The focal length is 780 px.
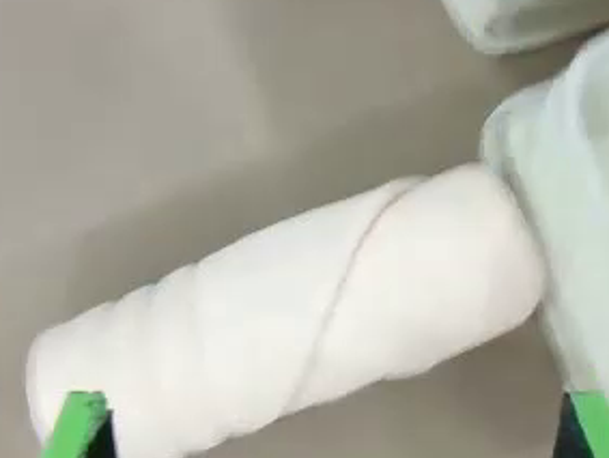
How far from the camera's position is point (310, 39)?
0.368 m

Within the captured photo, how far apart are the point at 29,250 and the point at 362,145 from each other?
0.171 metres

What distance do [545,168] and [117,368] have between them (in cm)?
18.4

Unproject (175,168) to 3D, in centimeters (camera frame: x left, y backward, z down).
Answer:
(6.2, -36.9, -2.9)

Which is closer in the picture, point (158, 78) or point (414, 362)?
point (414, 362)

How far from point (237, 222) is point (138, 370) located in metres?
0.096

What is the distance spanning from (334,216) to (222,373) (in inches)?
3.01

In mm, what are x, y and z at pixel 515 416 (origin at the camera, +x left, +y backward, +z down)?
(-101, -362, 91)

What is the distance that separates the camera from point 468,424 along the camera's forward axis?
36.2cm

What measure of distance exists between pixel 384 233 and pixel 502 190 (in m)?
0.050

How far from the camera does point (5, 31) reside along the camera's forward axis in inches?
14.65

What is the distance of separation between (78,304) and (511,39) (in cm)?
24.2

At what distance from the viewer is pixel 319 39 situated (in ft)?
1.206

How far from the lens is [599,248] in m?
0.255

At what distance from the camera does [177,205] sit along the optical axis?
1.210 ft

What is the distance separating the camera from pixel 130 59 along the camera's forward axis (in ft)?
1.214

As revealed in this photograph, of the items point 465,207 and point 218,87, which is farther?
point 218,87

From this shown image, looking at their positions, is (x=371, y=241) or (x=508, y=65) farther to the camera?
(x=508, y=65)

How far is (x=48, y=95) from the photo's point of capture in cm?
37.1

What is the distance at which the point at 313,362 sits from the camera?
0.969 ft

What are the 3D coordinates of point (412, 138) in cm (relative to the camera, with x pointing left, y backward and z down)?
(-5.1, -36.6, -4.3)
